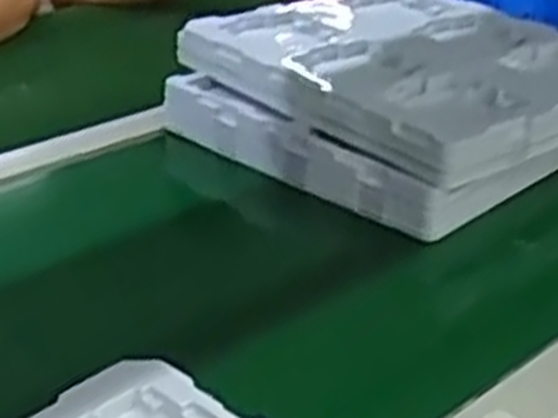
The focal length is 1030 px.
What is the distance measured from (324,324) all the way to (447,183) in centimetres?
26.1

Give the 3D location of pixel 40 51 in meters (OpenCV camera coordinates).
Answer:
(-0.238, -0.157, 1.048)

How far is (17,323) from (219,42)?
0.466 m

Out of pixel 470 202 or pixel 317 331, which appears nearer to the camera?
pixel 470 202

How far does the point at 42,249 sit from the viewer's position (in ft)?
3.742

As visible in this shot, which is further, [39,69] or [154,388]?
[39,69]

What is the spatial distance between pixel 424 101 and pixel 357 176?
0.084m

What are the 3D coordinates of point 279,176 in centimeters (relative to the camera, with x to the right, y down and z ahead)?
(0.0, -2.5, 80.0)

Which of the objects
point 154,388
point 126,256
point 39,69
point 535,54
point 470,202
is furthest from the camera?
point 126,256

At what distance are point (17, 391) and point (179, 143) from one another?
1.457 feet

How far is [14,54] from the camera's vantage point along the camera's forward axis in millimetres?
1037

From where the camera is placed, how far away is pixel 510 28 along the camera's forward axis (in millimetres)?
915

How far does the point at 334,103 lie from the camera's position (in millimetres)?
760

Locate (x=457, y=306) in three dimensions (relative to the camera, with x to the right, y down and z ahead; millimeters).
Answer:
(144, 79, 827)

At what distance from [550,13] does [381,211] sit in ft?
1.463

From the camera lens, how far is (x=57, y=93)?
3.190ft

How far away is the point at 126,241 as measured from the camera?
3.715 ft

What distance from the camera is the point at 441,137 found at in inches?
27.28

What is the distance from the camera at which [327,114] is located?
764 millimetres

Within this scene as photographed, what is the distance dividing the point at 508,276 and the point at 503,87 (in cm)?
15.7

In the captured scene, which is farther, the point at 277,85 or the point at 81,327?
the point at 81,327

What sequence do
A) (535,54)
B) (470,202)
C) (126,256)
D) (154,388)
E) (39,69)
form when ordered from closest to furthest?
(154,388) → (470,202) → (535,54) → (39,69) → (126,256)

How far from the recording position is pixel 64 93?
0.975 meters
